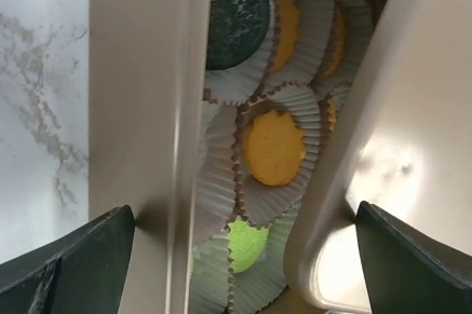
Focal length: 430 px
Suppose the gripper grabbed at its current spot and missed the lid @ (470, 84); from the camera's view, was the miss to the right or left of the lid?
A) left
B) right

A

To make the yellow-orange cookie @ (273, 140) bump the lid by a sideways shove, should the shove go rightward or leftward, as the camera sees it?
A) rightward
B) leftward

A

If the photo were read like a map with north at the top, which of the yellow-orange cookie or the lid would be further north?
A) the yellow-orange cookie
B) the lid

B

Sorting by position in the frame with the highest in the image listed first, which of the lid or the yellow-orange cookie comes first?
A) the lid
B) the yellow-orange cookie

A

